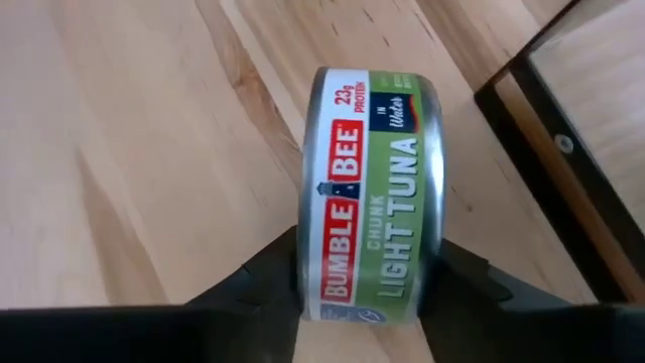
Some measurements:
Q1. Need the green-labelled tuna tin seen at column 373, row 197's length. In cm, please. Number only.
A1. 6.9

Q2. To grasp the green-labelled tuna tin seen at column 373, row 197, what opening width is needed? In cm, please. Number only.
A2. 3.4

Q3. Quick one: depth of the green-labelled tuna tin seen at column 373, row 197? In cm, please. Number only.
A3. 7.6

